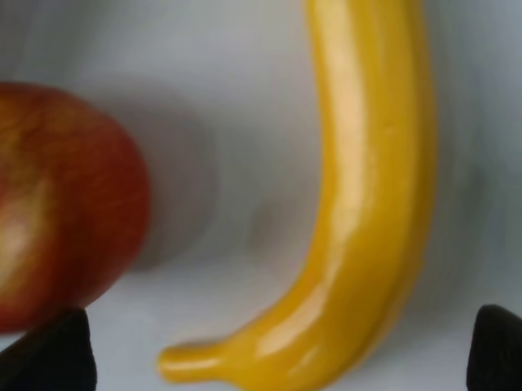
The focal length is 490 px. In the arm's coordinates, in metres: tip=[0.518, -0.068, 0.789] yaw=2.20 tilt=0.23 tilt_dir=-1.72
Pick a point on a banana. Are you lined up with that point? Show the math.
Banana: at (348, 293)
Where the gripper would land: (301, 237)
Offset right in the image ≈ 0.017 m
Offset up in the image ≈ -0.007 m
Image right, in the arm's axes = (cos(yaw), sin(yaw)) = (cos(2.20), sin(2.20)) = (-0.589, 0.808)
Image up, in the arm's axes = (-sin(yaw), cos(yaw)) = (-0.808, -0.589)
Move = offset right · image right + offset up · image up = 0.017 · (-0.589, 0.808) + (-0.007) · (-0.808, -0.589) = (-0.004, 0.018) m
Goal = tip + move = (0.518, -0.068) + (-0.004, 0.018) = (0.514, -0.050) m
Length of the move = √((-0.004)² + 0.018²) = 0.018 m
Lined up (within 0.02 m)? 0.018 < 0.02, so yes
